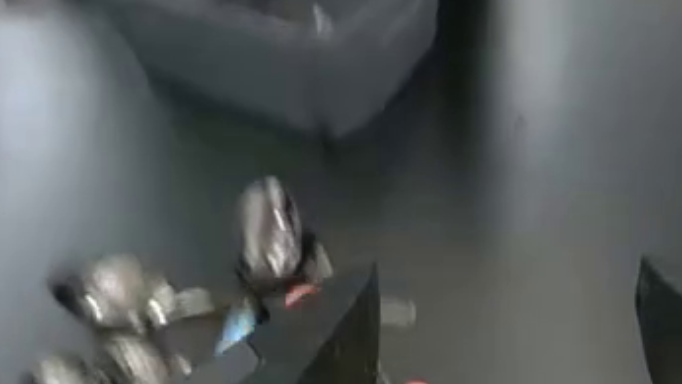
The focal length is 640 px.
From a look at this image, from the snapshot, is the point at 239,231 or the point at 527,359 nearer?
the point at 527,359

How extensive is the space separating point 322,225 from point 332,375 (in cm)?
28.4

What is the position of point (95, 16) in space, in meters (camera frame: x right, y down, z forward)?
(-0.191, -0.139, 0.540)

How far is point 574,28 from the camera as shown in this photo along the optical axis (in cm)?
45.2

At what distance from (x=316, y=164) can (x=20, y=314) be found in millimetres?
173

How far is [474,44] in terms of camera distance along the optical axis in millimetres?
454

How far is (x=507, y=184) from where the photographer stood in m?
0.361

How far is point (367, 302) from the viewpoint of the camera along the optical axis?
0.093 m

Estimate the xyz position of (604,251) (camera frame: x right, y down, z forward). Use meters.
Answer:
(0.139, 0.031, 0.320)

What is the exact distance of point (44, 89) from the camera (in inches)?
18.95

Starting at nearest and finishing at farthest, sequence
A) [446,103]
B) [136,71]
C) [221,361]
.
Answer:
[221,361], [446,103], [136,71]

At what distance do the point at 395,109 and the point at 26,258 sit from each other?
0.228 metres

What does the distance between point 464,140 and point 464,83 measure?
0.057m

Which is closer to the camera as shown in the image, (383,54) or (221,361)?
(221,361)

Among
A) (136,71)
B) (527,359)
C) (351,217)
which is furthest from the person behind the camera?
(136,71)

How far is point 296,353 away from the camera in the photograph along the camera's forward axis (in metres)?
0.073

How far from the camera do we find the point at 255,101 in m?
0.421

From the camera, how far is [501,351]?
0.964 ft

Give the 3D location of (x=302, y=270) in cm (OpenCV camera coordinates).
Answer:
(-1.8, 4.1, 33.9)

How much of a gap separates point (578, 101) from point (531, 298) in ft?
0.513

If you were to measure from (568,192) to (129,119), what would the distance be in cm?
28.8

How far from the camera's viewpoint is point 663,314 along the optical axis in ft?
0.285
